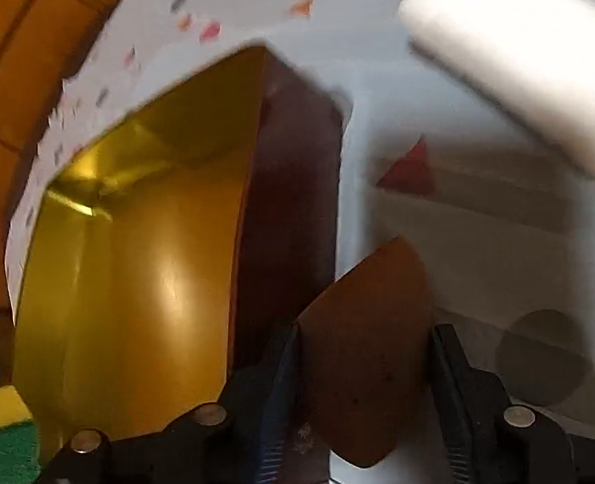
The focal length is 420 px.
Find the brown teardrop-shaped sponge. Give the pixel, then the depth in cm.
(365,364), 10.9 cm
